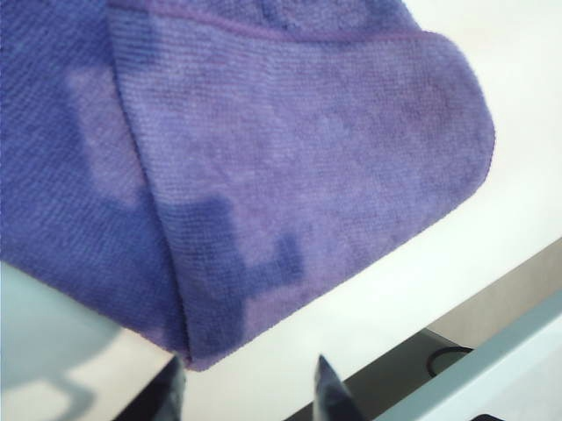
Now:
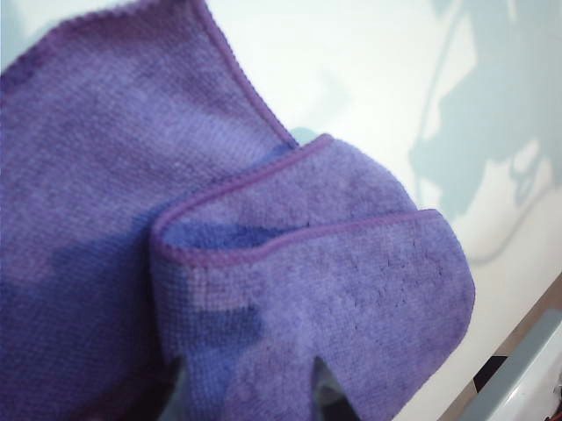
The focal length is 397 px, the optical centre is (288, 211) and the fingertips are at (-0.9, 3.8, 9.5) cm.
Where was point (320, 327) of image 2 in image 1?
[303, 143]
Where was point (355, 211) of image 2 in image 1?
[343, 24]
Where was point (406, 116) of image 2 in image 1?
out of view
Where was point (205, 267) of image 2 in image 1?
[146, 11]
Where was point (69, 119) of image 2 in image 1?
out of view
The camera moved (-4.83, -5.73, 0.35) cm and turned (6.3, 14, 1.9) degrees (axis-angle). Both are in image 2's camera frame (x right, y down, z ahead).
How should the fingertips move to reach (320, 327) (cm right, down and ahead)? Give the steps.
Match in image 1: (303, 143)
Lens distortion: small
With the camera's turn undone = (303, 143) rotated by (-6.3, -14, -1.9) degrees = (204, 188)
Parallax in y = 188 - 327 = -139 px
Pixels from centre = 188 - 211 = -23 px
Depth = (focal length * move down - pixels from centre * move ahead) / parallax = (397 * (-5.73) - (-23) * 0.35) / (-139) = (-2274.81 - (-8.05)) / (-139) = -2266.76 / (-139) = 16.3 cm
Right of the camera = (x - centre x) * depth / focal length = (320 - 288) * 16.3 / 397 = 1.3 cm
Down from the camera = (y - centre y) * depth / focal length = (327 - 211) * 16.3 / 397 = 4.8 cm
Offset = (right, down, depth) - fingertips = (1.3, 4.8, 16.3) - (-0.9, 3.8, 9.5) = (2.2, 1.0, 6.8) cm
Is that point where the fingertips would close? no
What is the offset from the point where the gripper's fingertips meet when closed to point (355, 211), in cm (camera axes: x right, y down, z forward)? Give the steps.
Match in image 1: (343, 24)
Lens distortion: small
With the camera's turn undone = (343, 24) rotated by (-6.3, -14, -1.9) degrees = (240, 75)
Parallax in y = 75 - 211 = -136 px
Pixels from centre = 75 - 211 = -136 px
Depth = (focal length * move down - pixels from centre * move ahead) / parallax = (397 * (-5.73) - (-136) * 0.35) / (-136) = (-2274.81 - (-47.6)) / (-136) = -2227.21 / (-136) = 16.4 cm
Right of the camera = (x - centre x) * depth / focal length = (355 - 288) * 16.4 / 397 = 2.8 cm
Down from the camera = (y - centre y) * depth / focal length = (211 - 211) * 16.4 / 397 = 0.0 cm
Offset = (right, down, depth) - fingertips = (2.8, 0.0, 16.4) - (-0.9, 3.8, 9.5) = (3.7, -3.8, 6.9) cm
Is that point where the fingertips would close? no
